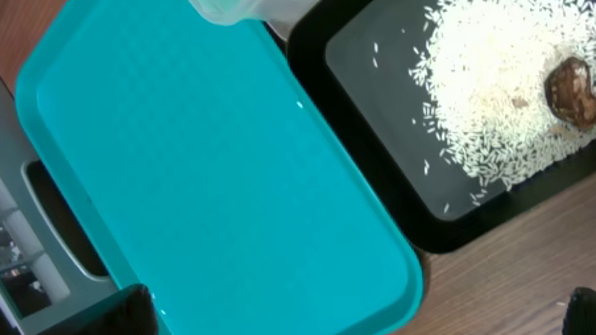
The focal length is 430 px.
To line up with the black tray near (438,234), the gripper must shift right.
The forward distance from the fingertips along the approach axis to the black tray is 7.4 inches.
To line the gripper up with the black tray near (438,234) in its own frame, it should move 2.3 inches to the right and 4.4 inches down.
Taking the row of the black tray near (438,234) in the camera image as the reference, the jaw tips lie below it.
